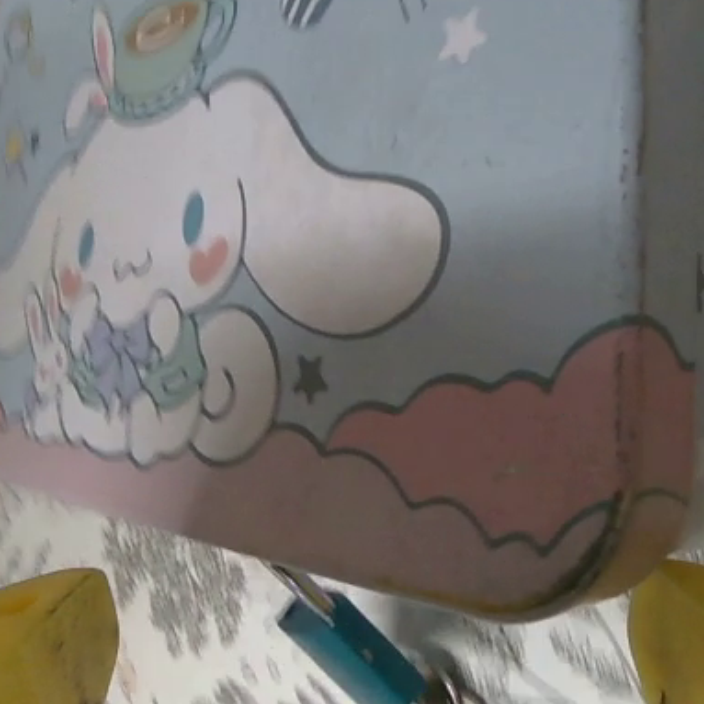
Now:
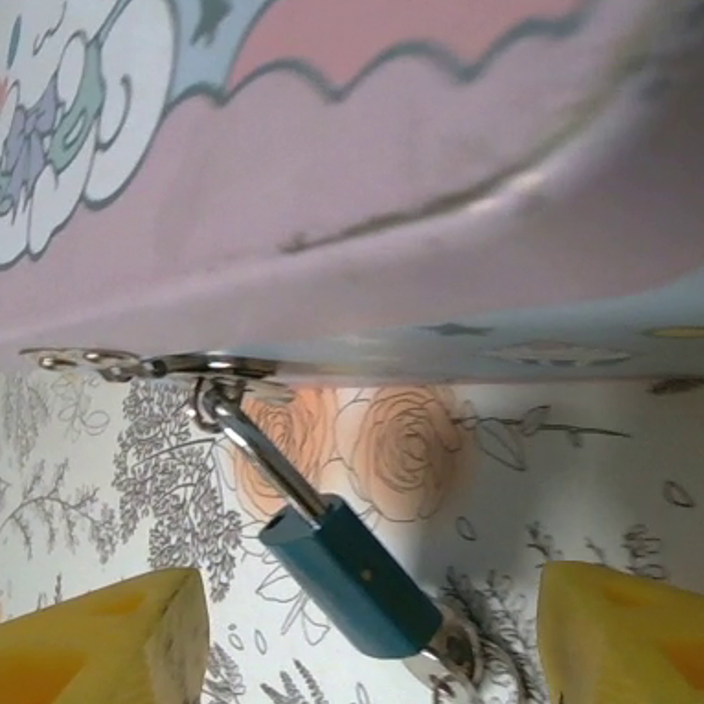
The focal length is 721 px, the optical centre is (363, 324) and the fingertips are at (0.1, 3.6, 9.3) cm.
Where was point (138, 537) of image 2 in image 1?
[139, 603]
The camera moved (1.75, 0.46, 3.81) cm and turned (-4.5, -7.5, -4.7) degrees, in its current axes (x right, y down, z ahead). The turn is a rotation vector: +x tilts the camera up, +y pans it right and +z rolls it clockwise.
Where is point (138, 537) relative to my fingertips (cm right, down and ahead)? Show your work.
Match in image 1: (139, 603)
Lens distortion: small
Without the rotation = (139, 603) rotated by (4.5, 7.5, 4.7) degrees = (225, 518)
Shift in x = 225 - 138 = 87 px
Pixels from centre = 225 - 363 = -138 px
Depth = (focal length · move right - pixels from centre · move ahead) / shift = (721 · 1.75 - (-138) · 3.81) / 87 = (1261.75 - (-525.78)) / 87 = 1787.53 / 87 = 20.5 cm
Right of the camera = (x - centre x) · depth / focal length = (138 - 363) · 20.5 / 721 = -6.4 cm
Down from the camera = (y - centre y) · depth / focal length = (537 - 324) · 20.5 / 721 = 6.1 cm
From the fingertips = (right, down, depth) - fingertips = (-6.4, 6.1, 20.5) - (0.1, 3.6, 9.3) = (-6.5, 2.5, 11.2) cm
Would closing now pinch that exact spot? no
